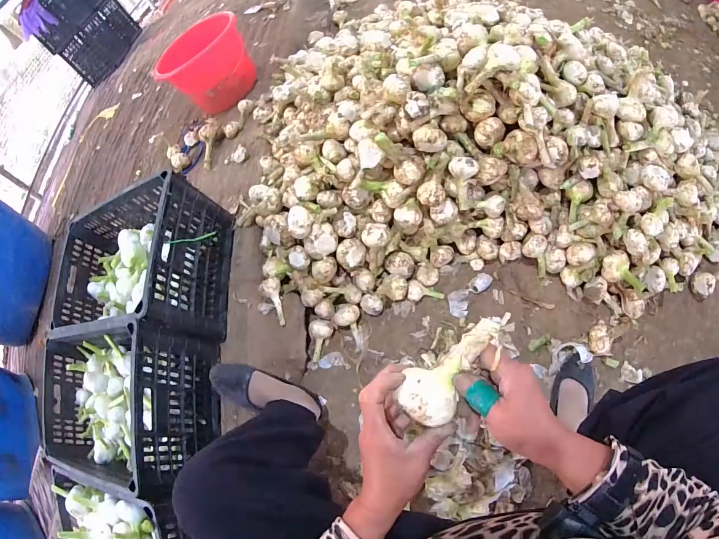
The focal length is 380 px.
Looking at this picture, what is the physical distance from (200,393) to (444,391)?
1.750 ft

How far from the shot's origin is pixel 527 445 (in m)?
0.268

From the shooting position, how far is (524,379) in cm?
28.4

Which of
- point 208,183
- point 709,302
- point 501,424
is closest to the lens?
point 501,424

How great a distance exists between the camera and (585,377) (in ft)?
1.917

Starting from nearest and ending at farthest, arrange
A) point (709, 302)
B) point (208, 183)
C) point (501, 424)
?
point (501, 424), point (709, 302), point (208, 183)

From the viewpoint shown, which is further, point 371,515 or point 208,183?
point 208,183

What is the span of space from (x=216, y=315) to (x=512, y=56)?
2.333ft

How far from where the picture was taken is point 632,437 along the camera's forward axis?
33.0 cm

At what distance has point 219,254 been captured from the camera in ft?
2.497

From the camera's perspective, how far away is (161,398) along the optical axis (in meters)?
0.534

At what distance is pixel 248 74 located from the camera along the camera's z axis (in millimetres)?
911

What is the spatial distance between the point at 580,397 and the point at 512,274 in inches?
10.94

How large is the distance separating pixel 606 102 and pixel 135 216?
96.0 cm

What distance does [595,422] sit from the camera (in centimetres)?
45.0

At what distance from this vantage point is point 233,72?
2.827 feet

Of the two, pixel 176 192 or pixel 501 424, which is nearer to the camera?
pixel 501 424

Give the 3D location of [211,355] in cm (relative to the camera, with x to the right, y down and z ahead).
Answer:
(-29.1, 16.4, 68.5)

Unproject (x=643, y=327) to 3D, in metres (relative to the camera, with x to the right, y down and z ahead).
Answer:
(0.567, 0.113, 0.597)

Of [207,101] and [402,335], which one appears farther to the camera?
[207,101]

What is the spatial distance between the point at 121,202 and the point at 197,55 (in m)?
0.430

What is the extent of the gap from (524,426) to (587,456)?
0.067 metres

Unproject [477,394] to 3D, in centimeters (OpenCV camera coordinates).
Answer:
(9.8, 10.5, 29.5)
